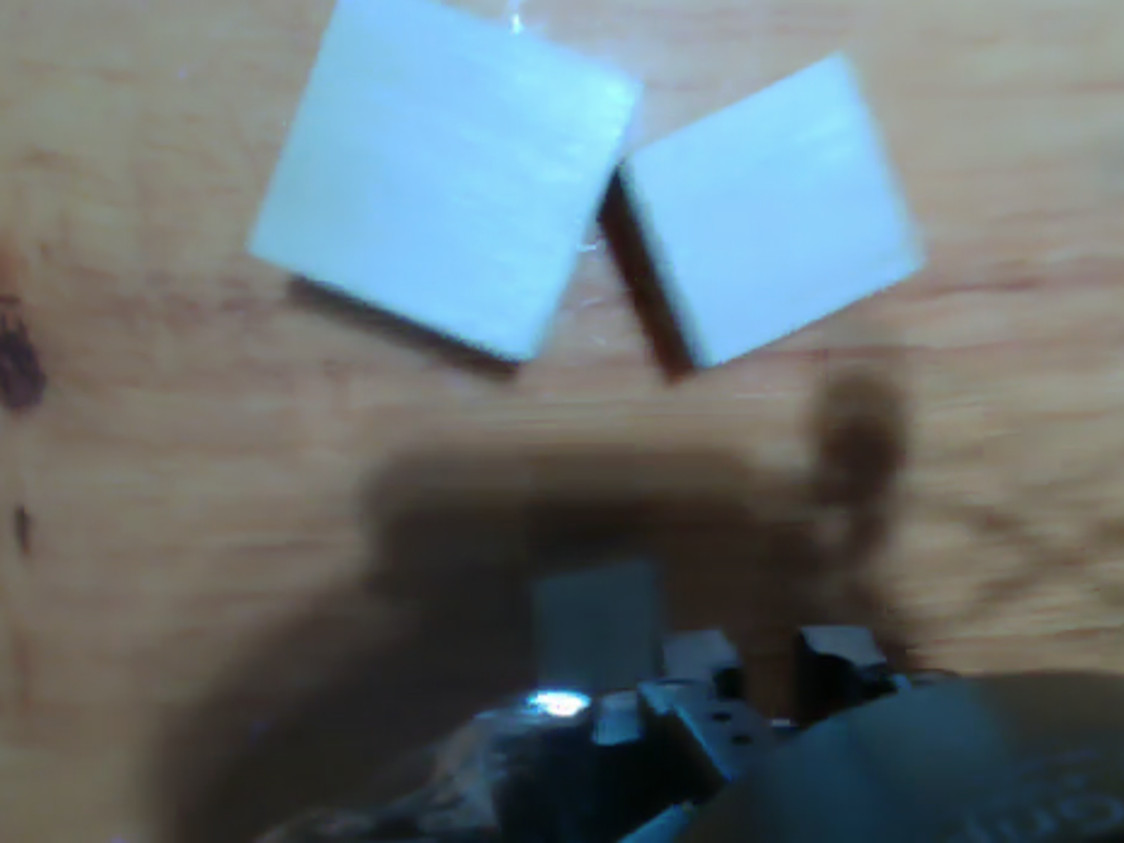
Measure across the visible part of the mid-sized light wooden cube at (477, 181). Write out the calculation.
Real span ≈ 6.0 cm
Opposite edges: (299, 111), (590, 225)
Span in pixels = √((590 − 299)² + (225 − 111)²) = 313 px
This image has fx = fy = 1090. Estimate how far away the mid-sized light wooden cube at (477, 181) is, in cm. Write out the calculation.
Distance = focal length × real span / span in pixels = 1090 × 6.0 / 313 = 20.9 cm
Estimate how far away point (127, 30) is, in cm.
26.2
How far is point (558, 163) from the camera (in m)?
0.214
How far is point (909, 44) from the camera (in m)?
0.274
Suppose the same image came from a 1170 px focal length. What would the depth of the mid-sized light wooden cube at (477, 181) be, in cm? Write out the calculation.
Distance = focal length × real span / span in pixels = 1170 × 6.0 / 313 = 22.4 cm
